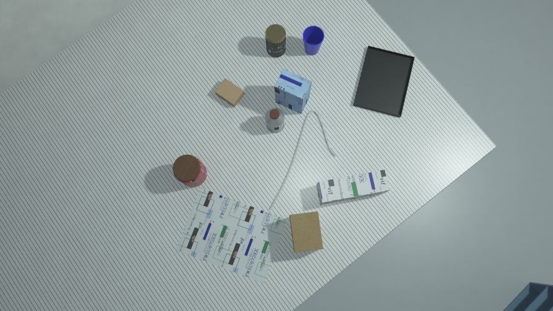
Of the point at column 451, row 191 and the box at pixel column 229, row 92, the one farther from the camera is the point at column 451, row 191.
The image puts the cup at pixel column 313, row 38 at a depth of 1.6 m.
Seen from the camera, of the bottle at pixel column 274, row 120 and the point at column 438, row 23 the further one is the point at column 438, row 23.
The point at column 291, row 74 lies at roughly 1.4 m from the camera.
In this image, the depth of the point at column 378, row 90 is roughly 1.6 m.
